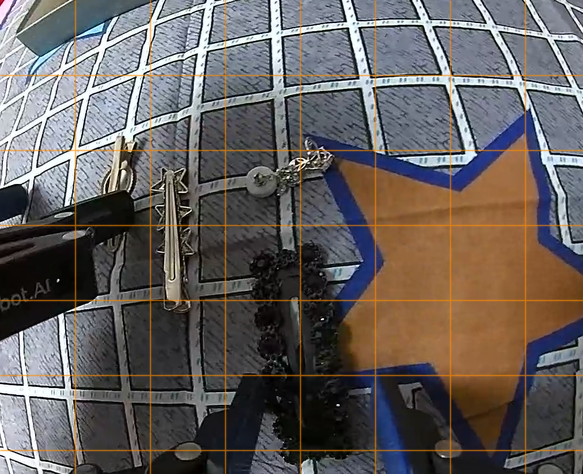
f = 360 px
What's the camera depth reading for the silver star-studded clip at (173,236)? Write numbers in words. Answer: fourteen centimetres
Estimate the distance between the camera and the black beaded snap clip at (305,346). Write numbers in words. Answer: twelve centimetres
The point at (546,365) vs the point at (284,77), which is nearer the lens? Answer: the point at (546,365)
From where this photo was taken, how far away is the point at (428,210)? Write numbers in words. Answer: thirteen centimetres
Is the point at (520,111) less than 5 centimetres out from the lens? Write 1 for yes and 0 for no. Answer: 0
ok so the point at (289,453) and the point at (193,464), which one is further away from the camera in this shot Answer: the point at (289,453)
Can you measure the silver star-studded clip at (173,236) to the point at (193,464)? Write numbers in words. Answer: nine centimetres
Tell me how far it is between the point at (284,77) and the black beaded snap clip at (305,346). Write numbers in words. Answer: twelve centimetres
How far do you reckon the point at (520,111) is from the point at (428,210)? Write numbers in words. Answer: seven centimetres
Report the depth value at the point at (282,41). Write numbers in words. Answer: sixteen centimetres
